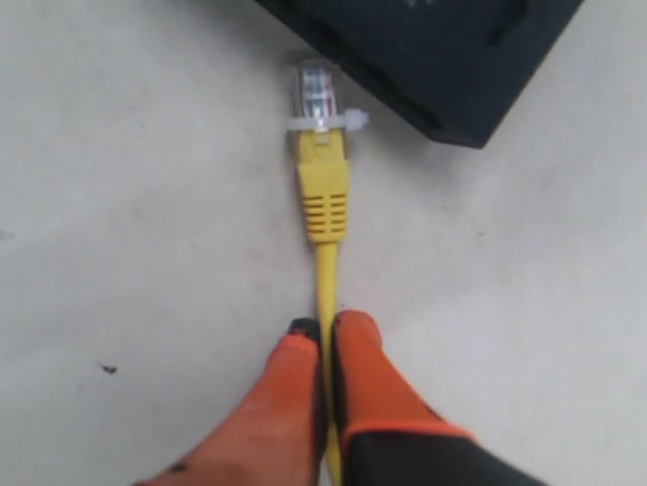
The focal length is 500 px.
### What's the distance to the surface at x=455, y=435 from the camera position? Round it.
3 in.

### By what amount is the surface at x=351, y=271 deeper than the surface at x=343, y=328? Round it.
1 in.

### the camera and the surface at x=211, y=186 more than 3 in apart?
Yes.

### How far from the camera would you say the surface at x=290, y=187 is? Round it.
5 in.

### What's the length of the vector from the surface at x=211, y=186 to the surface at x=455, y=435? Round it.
3 in.

